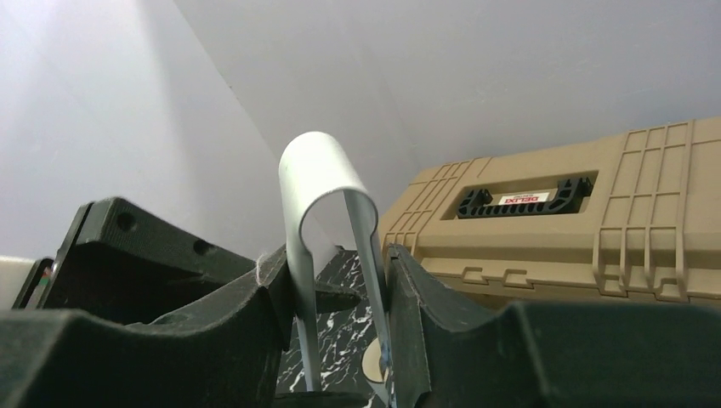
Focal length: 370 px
From where the picture was taken, pixel column 673, row 240 is about 280 millimeters away.
Comparing how far pixel column 550, row 107 and pixel column 449, row 268 are from the camera, the farther is pixel column 550, row 107.
Between pixel column 689, row 82 and pixel column 247, row 191, the one more in the foreground is pixel column 689, row 82.
From the viewpoint of this photo, pixel column 601, row 193 is 360 millimeters away.
Pixel column 247, row 191 lies at a distance from pixel column 689, row 82 of about 838 millimeters.
The distance from the camera to pixel column 241, row 341 is 73 millimeters.
